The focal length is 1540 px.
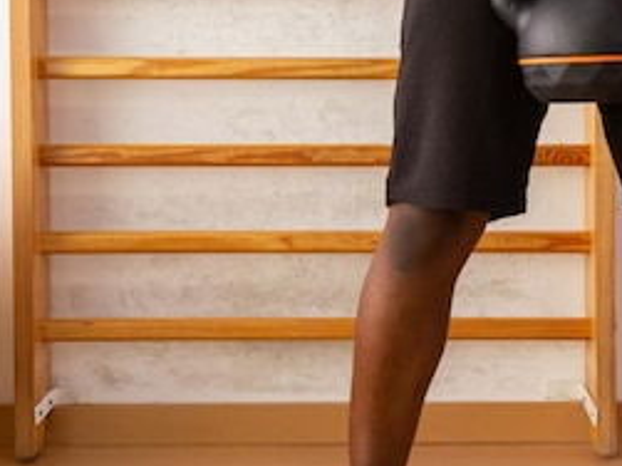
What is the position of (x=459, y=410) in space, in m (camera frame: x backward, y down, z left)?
(-2.90, 0.33, -0.28)

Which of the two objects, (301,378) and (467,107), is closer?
(467,107)

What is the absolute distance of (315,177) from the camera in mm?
2898

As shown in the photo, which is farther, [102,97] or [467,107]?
[102,97]

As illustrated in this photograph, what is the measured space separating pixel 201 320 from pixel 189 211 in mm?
227

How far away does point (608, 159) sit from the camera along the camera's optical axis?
108 inches

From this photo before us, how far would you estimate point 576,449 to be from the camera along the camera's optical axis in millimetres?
2843

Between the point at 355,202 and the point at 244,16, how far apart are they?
41cm

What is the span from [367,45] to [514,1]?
1.05 metres

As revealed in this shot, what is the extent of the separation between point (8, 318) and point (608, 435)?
1129 mm

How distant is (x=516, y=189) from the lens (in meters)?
1.92

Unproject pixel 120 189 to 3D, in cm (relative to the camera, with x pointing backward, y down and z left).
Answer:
(-290, -8, 36)

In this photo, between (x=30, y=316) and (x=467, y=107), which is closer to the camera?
(x=467, y=107)

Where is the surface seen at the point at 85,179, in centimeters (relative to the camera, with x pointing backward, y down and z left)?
(-290, -10, 43)

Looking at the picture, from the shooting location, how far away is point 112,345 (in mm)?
2918

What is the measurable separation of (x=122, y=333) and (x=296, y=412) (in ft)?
1.19

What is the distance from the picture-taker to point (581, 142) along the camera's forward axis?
2.86 m

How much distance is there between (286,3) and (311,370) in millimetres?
692

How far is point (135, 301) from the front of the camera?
9.55 ft

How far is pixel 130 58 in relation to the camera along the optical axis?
9.14ft

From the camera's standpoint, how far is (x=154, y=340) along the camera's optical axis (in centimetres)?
282
